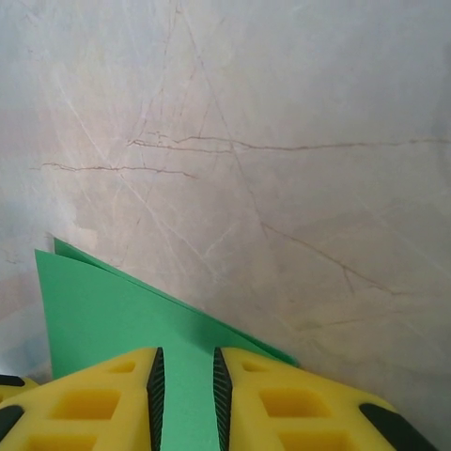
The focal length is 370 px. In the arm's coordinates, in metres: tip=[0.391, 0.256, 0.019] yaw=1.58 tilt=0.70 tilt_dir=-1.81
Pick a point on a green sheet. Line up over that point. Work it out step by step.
Green sheet: at (104, 314)
Going straight down, the gripper lands at: (203, 353)
Gap right in the image ≈ -0.042 m
Gap up in the image ≈ -0.004 m
Image right, in the arm's axes = (cos(yaw), sin(yaw)) = (cos(1.58), sin(1.58)) = (-0.009, 1.000)
Image up, in the arm's axes = (-sin(yaw), cos(yaw)) = (-1.000, -0.009)
Move = gap right · image right + gap up · image up = -0.042 · (-0.009, 1.000) + (-0.004) · (-1.000, -0.009) = (0.004, -0.042) m
Target = tip + move = (0.391, 0.256) + (0.004, -0.042) = (0.395, 0.214) m
Distance to move = √(0.004² + (-0.042)²) = 0.042 m
Lined up already (within 0.02 m)? 0.042 ≥ 0.02, so no
